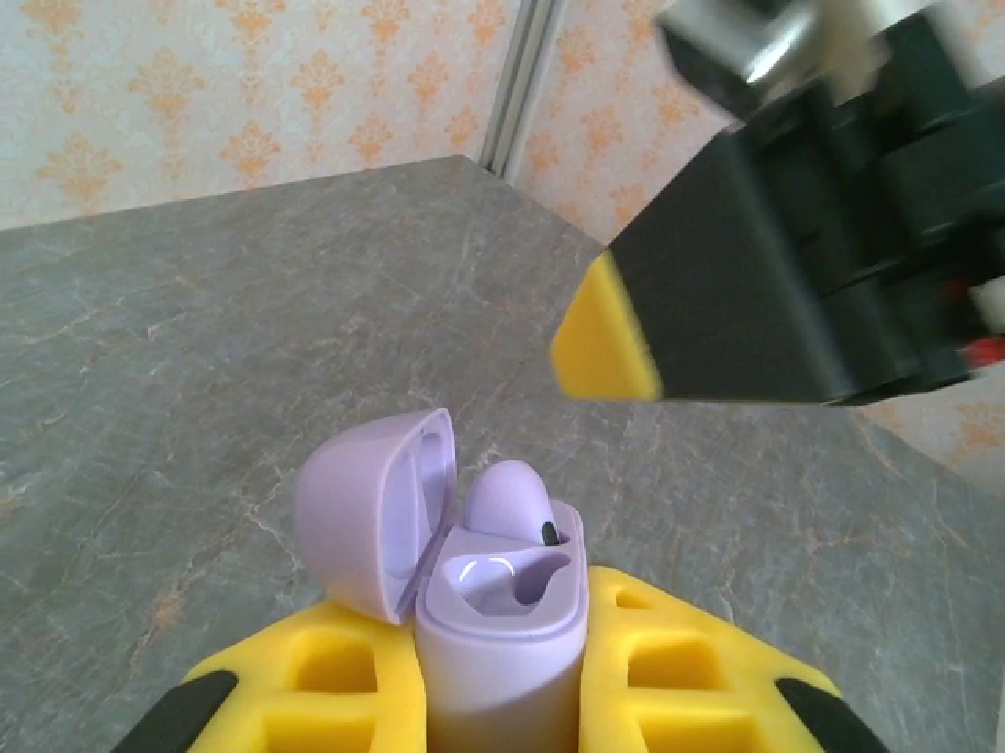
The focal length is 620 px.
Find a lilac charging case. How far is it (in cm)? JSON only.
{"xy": [497, 603], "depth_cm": 7.8}
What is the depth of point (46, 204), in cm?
47.6
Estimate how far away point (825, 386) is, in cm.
11.6
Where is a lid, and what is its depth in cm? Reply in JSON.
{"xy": [374, 490], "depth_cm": 6.7}
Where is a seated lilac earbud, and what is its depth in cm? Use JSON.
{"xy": [507, 505], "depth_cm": 8.8}
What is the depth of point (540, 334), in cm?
54.3
